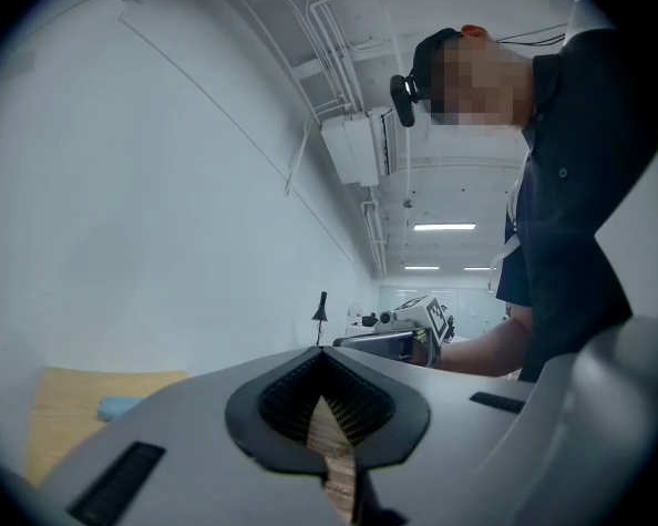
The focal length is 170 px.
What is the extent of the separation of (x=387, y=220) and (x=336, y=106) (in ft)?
10.38

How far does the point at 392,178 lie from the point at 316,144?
164.3cm

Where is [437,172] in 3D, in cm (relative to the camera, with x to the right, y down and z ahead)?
(186.3, -154.5, 241.5)

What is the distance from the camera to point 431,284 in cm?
522.7

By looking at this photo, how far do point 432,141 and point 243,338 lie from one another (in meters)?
3.09

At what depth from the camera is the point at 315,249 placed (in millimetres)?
1823

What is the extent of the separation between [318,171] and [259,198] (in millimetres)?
1159

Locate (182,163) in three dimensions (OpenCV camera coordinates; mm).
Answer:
(-677, -470, 550)

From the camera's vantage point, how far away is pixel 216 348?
0.73 meters

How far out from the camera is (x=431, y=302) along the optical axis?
9.16 inches

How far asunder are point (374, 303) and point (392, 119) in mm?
5378

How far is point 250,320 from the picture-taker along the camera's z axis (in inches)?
38.38

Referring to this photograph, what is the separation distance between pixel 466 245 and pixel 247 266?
5.95 metres

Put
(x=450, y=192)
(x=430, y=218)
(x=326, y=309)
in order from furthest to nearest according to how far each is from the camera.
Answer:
(x=430, y=218) > (x=450, y=192) > (x=326, y=309)

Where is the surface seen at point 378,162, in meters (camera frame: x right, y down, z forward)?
(0.610, -1.222, 1.829)

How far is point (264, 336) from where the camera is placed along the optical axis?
108.0cm

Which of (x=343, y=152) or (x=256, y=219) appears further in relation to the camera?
(x=343, y=152)

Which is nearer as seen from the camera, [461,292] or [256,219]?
[256,219]

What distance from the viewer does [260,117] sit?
970 mm

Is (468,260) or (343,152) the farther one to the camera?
(468,260)

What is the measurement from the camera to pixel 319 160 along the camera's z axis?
1.95 metres

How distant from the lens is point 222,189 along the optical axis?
0.78 meters

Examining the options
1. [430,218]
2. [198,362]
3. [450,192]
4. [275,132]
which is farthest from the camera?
[430,218]
